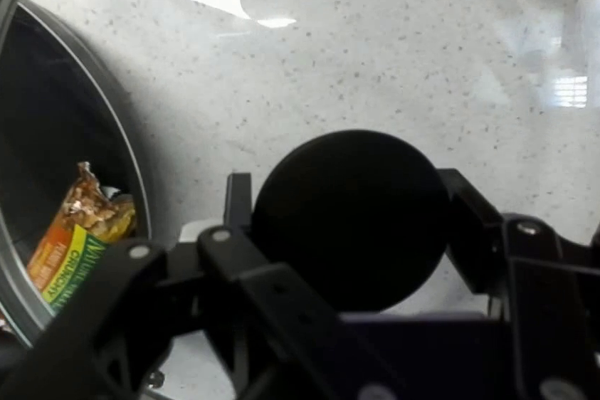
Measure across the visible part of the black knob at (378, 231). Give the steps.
True span ~ 5.5 cm
Endpoints: (283, 158), (432, 272)
Span in pixels = sqrt((432 - 283)**2 + (272 - 158)**2) = 188 px
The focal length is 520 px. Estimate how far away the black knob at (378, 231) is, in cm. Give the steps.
Distance from the camera = focal length * true span / span in pixels = 520 * 5.5 / 188 = 15.2 cm
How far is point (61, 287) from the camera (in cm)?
30.8
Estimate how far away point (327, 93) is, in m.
0.293
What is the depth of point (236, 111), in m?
0.300
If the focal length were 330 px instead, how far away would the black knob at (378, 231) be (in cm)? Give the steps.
Distance from the camera = focal length * true span / span in pixels = 330 * 5.5 / 188 = 9.7 cm
